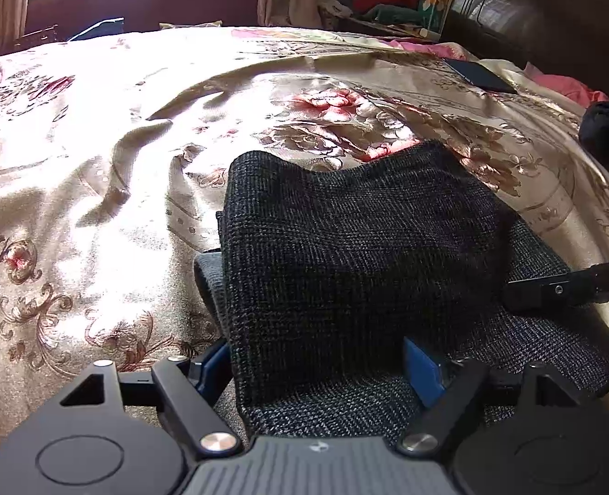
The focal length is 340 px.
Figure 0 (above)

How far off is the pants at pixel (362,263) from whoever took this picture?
161 mm
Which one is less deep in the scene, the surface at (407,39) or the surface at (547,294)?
the surface at (547,294)
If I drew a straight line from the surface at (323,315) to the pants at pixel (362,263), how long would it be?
34 mm
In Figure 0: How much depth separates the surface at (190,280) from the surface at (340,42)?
605 mm
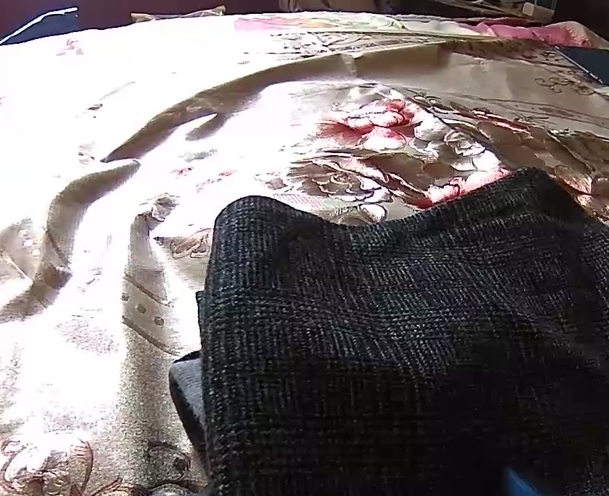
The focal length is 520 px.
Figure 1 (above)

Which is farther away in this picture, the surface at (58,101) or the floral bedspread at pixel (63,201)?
the surface at (58,101)
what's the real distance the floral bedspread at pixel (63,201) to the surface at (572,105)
572 mm
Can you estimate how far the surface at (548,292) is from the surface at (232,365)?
129 mm
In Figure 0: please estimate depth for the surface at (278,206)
176 mm
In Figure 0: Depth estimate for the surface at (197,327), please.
163 mm
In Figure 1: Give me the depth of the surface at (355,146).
399 mm
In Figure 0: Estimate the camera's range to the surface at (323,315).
144 mm
